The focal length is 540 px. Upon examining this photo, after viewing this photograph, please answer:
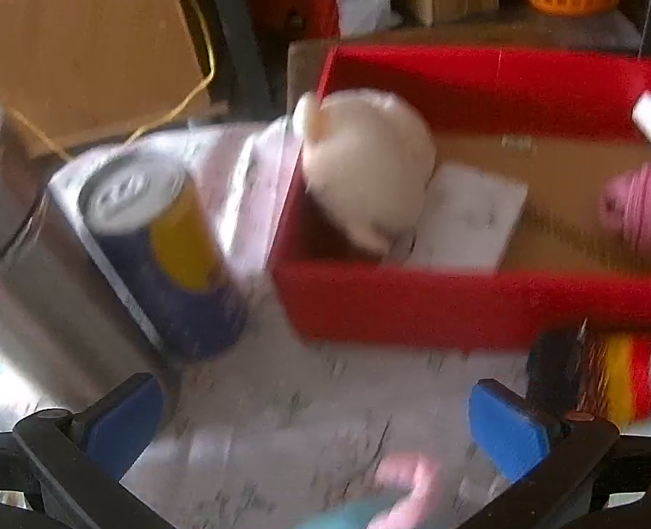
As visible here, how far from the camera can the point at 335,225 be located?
0.882 feet

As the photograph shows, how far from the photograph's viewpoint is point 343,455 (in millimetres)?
251

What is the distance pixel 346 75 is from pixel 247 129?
95 mm

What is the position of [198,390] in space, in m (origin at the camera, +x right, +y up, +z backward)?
(-0.068, -0.068, -0.281)

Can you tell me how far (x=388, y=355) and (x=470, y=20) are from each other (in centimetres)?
58.2

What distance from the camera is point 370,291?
0.787 feet

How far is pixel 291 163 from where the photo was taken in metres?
0.37

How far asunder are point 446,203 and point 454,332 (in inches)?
3.33

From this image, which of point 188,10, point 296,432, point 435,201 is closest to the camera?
point 296,432

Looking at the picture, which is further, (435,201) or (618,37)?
(618,37)

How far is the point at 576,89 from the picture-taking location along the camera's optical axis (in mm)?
324

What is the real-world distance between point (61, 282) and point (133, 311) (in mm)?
64

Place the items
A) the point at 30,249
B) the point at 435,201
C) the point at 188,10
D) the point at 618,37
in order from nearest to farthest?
the point at 30,249 → the point at 435,201 → the point at 188,10 → the point at 618,37

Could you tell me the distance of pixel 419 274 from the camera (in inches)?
8.94

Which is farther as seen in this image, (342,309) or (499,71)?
(499,71)

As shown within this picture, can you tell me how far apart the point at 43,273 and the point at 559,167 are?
12.33 inches

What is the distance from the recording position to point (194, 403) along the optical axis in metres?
0.28

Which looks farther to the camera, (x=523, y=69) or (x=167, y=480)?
(x=523, y=69)

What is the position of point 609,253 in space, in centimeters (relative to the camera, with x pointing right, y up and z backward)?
(16.9, 0.6, -29.2)

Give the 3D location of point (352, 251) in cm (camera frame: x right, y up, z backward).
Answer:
(1.4, 0.7, -27.6)

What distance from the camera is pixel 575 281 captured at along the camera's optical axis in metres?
0.21

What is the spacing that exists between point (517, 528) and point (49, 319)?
0.18 meters

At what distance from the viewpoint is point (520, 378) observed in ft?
0.85
